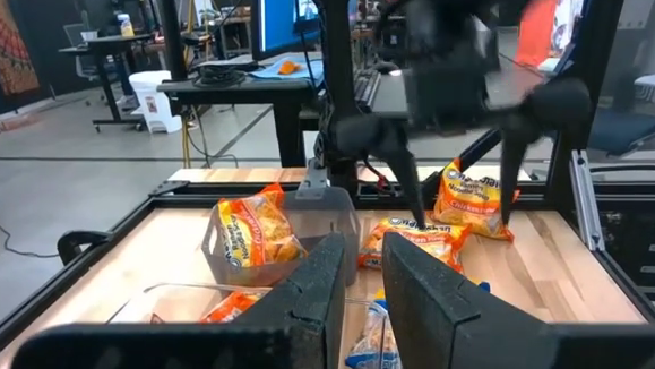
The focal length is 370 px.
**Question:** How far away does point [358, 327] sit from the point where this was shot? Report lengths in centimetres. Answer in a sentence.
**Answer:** Seen from the camera, point [358, 327] lies at a depth of 41.3 cm.

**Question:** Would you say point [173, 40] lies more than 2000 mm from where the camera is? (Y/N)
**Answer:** N

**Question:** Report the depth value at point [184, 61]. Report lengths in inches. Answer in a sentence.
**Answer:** In camera coordinates, point [184, 61] has a depth of 43.1 in.

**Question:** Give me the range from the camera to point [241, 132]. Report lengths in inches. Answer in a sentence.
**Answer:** From the lens, point [241, 132] is about 144.4 in away.

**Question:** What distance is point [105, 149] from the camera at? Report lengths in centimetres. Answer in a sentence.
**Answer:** Looking through the camera, point [105, 149] is about 360.5 cm away.

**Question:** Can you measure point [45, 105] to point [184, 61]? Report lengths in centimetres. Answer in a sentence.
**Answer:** The estimated distance from point [184, 61] to point [45, 105] is 537.6 cm.

